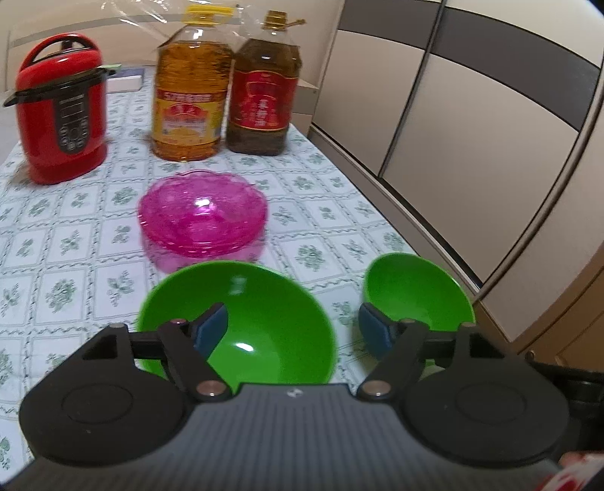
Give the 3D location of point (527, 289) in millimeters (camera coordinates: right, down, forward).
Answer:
(985, 215, 868)

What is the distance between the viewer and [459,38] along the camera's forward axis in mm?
917

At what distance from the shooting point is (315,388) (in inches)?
2.39

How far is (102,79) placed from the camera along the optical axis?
0.39 m

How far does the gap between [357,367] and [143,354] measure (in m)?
0.26

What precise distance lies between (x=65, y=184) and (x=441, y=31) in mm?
1627

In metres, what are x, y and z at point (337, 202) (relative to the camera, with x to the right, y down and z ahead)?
(0.086, -0.071, 0.550)

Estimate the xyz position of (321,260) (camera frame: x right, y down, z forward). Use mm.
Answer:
(40, 32, 408)

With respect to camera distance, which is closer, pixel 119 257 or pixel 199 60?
pixel 119 257

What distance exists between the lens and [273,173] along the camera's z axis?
0.58 m

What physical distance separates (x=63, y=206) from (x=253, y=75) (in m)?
0.45

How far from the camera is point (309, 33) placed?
1.67 m

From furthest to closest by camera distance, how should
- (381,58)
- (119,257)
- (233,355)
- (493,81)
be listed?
(381,58) > (493,81) > (119,257) > (233,355)

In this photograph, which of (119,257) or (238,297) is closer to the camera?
(238,297)

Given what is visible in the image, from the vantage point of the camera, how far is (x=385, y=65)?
53.68 inches

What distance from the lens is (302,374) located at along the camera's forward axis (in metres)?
0.22

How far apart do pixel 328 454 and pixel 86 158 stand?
2.021 ft

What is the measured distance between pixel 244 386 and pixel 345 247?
1.308 feet

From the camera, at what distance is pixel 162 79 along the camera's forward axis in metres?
0.46

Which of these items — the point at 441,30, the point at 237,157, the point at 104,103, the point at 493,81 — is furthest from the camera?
the point at 441,30

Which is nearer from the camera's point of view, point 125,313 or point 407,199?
point 125,313

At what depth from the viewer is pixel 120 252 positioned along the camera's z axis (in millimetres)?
332
